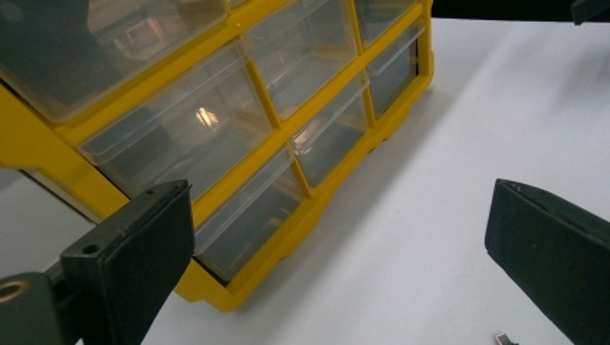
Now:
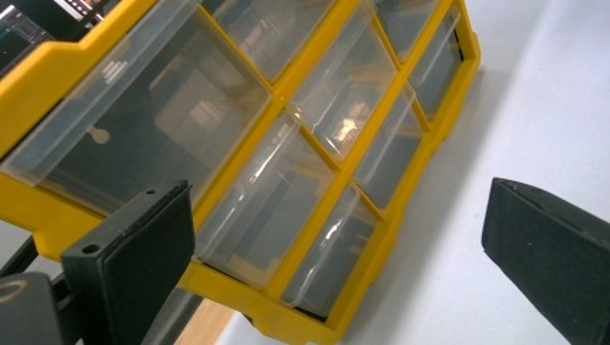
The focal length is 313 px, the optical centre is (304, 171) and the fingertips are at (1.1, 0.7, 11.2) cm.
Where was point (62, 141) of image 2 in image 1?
out of view
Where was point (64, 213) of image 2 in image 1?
out of view
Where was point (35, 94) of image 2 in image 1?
out of view
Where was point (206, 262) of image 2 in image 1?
[98, 166]
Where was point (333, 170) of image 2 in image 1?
[272, 125]
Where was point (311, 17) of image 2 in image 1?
out of view
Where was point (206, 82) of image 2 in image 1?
out of view
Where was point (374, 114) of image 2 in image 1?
[327, 86]
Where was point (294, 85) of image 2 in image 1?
[255, 18]
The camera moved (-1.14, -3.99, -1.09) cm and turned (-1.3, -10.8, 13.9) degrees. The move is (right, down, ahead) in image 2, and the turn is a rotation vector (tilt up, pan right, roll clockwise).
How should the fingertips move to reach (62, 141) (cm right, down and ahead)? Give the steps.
Same point in image 1: out of view, so can't triangulate
Depth ≈ 12.6 cm
Right of the camera ≈ -9.9 cm
Down from the camera ≈ -1.2 cm
Offset = (right, down, depth) - fingertips = (-9.9, -1.2, 12.6) - (1.1, 0.7, 11.2) = (-11.0, -1.9, 1.4) cm
Between the fingers? no
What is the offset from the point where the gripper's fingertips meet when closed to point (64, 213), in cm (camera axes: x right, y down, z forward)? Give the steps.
Same point in image 1: out of view, so can't triangulate
Depth ≈ 13.8 cm
Right of the camera ≈ -10.8 cm
Down from the camera ≈ 1.9 cm
Offset = (right, down, depth) - fingertips = (-10.8, 1.9, 13.8) - (1.1, 0.7, 11.2) = (-11.9, 1.2, 2.6) cm
Between the fingers? no
